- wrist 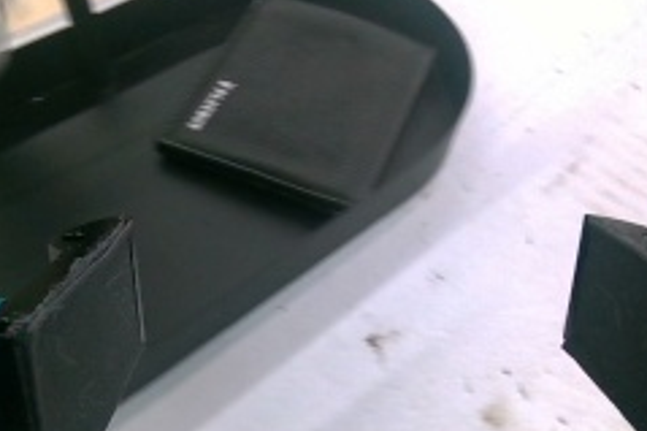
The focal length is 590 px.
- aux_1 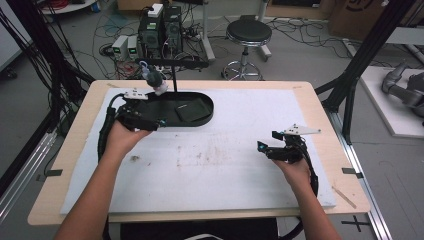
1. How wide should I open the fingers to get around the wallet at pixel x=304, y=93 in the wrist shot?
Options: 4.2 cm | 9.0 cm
9.0 cm
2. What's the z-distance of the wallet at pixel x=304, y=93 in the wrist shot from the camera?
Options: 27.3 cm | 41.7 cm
27.3 cm
